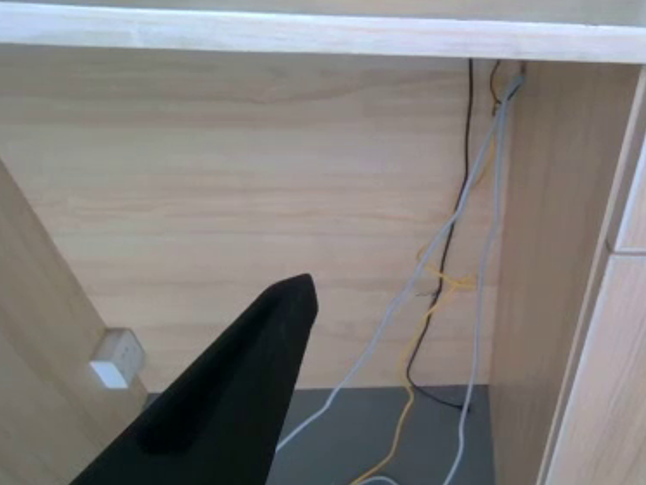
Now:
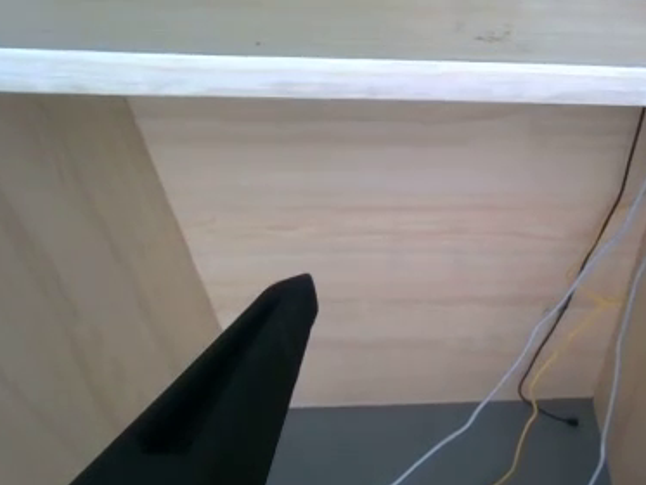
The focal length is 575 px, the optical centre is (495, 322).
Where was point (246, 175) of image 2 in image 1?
[87, 156]
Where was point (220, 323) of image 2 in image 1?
[94, 306]
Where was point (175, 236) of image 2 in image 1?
[24, 215]
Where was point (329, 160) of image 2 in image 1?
[166, 141]
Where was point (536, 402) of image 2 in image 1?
[428, 388]
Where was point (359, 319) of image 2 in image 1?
[233, 301]
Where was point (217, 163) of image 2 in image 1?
[54, 144]
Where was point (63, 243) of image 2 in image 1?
out of view
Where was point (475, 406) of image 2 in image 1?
[368, 391]
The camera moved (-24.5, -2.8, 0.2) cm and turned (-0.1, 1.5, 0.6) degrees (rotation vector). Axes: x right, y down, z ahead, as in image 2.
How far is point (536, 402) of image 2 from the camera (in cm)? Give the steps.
Same point in image 1: (428, 388)
Lens distortion: small
With the camera's turn undone = (428, 388) rotated by (0.1, -1.5, -0.6) degrees = (413, 388)
Shift in x = 413 - 536 = -123 px
Pixels from centre = 413 - 495 = -82 px
Depth = (focal length · move right - pixels from centre · move ahead) / shift = (575 · (-24.5) - (-82) · 0.2) / (-123) = (-14087.5 - (-16.4)) / (-123) = -14071.1 / (-123) = 114.4 cm
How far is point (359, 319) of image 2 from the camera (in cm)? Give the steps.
Same point in image 1: (233, 301)
Lens distortion: small
With the camera's turn undone = (233, 301) rotated by (0.1, -1.5, -0.6) degrees = (214, 303)
Shift in x = 214 - 359 = -145 px
Pixels from centre = 214 - 495 = -281 px
Depth = (focal length · move right - pixels from centre · move ahead) / shift = (575 · (-24.5) - (-281) · 0.2) / (-145) = (-14087.5 - (-56.2)) / (-145) = -14031.3 / (-145) = 96.8 cm
